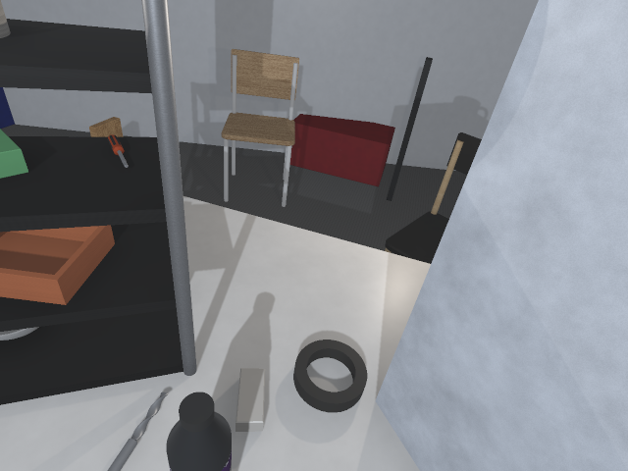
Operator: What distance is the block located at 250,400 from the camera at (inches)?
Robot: 20.4 inches
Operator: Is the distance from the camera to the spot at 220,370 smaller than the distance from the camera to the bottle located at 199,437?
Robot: no
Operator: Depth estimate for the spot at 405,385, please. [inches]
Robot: 19.5 inches
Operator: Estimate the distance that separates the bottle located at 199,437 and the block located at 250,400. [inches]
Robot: 7.5 inches
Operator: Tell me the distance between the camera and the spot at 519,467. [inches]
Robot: 14.0 inches
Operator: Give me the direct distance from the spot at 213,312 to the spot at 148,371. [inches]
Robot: 5.9 inches
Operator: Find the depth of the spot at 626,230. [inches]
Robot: 9.7 inches
